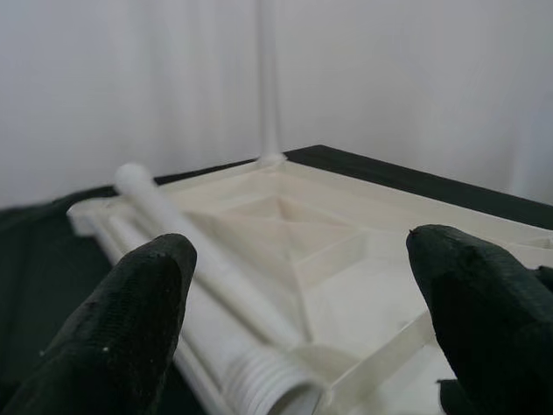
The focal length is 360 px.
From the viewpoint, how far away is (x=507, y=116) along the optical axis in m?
0.944

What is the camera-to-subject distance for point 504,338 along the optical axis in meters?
0.062

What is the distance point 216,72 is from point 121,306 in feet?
2.557

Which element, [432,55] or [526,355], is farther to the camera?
[432,55]

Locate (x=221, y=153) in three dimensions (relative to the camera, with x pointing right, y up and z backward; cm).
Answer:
(-12.9, 12.7, -84.0)

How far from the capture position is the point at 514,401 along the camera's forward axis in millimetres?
62

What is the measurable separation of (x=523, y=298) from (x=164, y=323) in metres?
0.070

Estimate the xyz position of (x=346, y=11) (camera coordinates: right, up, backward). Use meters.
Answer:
(0.161, 0.452, -0.812)

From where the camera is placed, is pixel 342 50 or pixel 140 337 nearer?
pixel 140 337

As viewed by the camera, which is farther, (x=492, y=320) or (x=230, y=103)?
(x=230, y=103)

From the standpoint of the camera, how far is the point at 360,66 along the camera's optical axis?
860mm

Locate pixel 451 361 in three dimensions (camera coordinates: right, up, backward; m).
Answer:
(0.040, -0.035, -0.079)

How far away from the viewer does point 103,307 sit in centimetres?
6.3

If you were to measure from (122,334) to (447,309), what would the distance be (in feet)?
0.218

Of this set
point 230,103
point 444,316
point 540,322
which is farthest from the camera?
point 230,103

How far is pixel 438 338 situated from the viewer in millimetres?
84

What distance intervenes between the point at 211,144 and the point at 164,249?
2.511 feet

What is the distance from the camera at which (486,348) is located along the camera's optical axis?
0.066 m

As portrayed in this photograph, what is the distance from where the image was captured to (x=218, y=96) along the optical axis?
2.595ft

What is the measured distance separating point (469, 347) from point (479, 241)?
0.023 m

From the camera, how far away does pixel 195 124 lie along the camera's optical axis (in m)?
0.795

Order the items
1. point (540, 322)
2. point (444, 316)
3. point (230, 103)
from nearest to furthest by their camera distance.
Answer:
point (540, 322) → point (444, 316) → point (230, 103)
